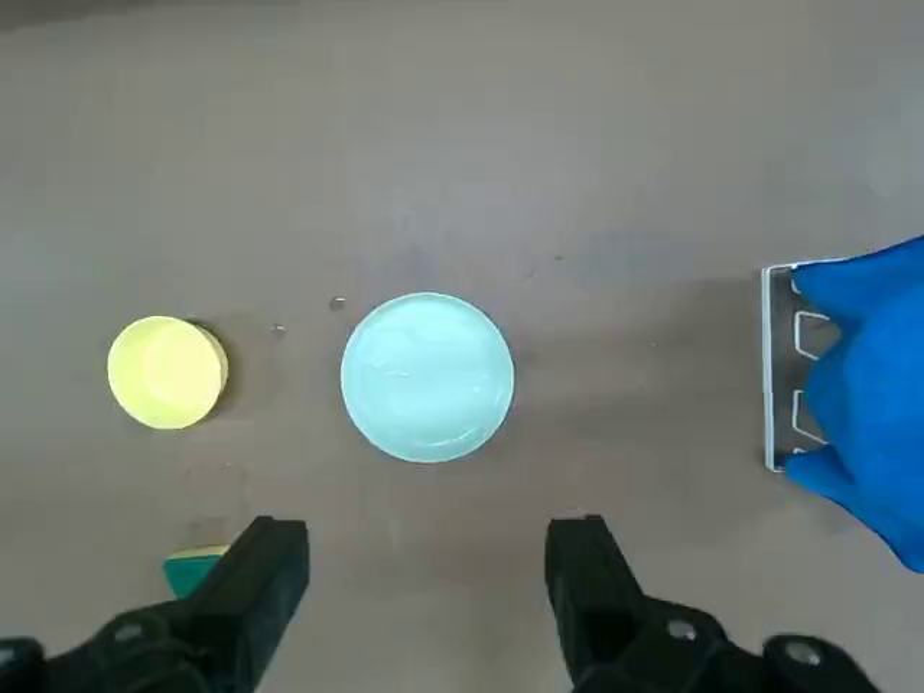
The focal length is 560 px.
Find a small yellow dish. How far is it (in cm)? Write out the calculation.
Position in the image: (168, 367)
Edges: (140, 420), (188, 323)
Apparent span = √((188 − 140)² + (420 − 323)²) = 108 px
Physical span ≈ 11.3 cm
Depth = focal length × physical span / apparent span = 560 × 11.3 / 108 = 58.6 cm
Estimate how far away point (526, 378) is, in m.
0.61
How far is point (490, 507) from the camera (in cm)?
63.3
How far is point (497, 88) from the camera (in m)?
0.57
